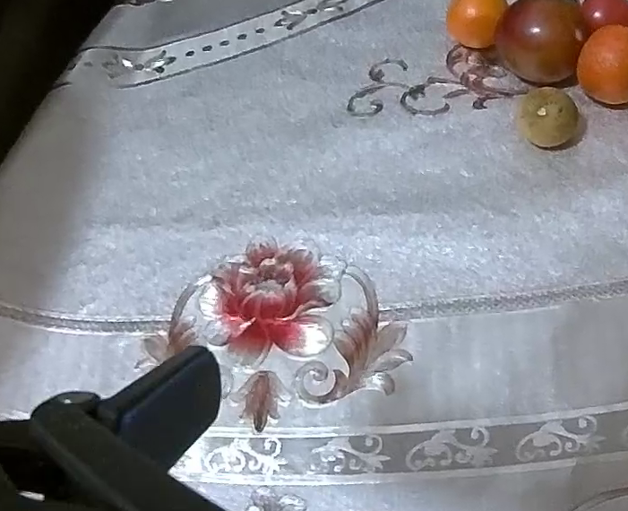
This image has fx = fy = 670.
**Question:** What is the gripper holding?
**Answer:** The gripper doesn't appear to be holding anything.

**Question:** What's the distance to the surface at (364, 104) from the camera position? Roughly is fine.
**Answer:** 0.31 m.

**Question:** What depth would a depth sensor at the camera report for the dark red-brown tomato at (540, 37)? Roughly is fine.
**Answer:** Roughly 0.26 m from the viewpoint.

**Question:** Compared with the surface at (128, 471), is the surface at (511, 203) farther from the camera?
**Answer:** yep

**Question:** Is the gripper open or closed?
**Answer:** Can't tell from this view

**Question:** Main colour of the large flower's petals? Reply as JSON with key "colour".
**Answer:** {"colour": "red"}

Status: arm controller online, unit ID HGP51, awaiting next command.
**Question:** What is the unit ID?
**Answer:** The unit ID is HGP51.

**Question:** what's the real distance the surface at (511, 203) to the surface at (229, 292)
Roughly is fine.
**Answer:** They're about 0.12 m apart.

